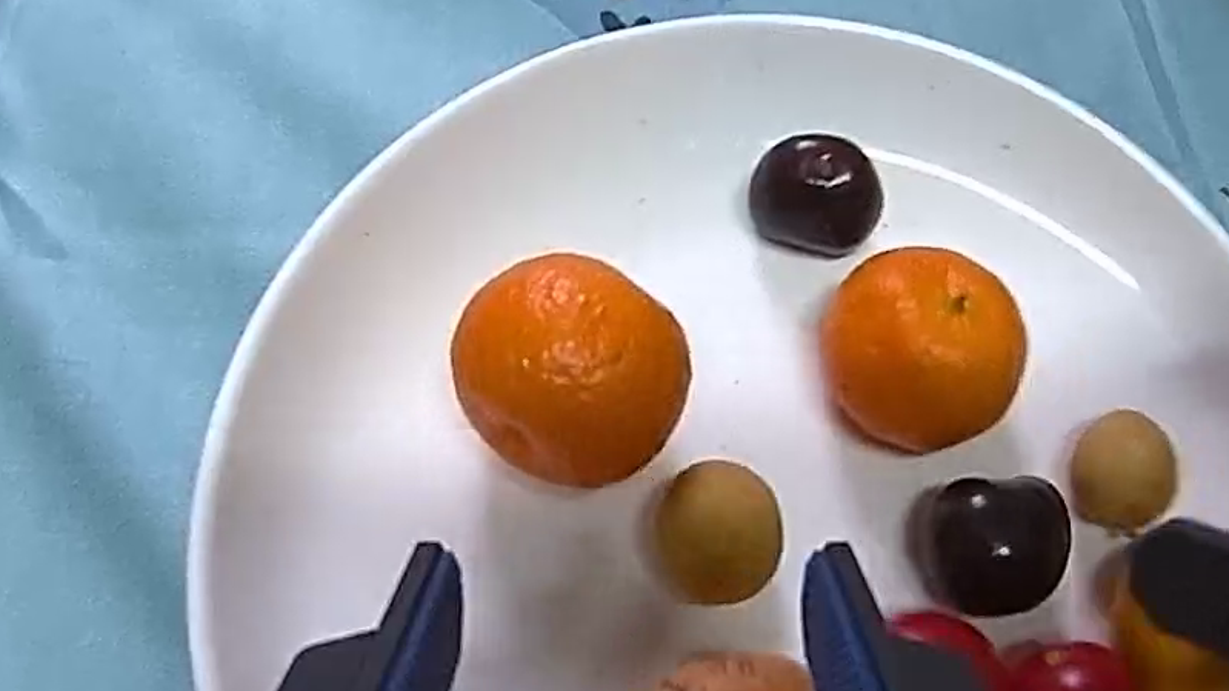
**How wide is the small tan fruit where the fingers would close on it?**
0.025 meters

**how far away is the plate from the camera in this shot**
0.188 meters

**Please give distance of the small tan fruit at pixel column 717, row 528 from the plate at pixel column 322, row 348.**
0.087 meters

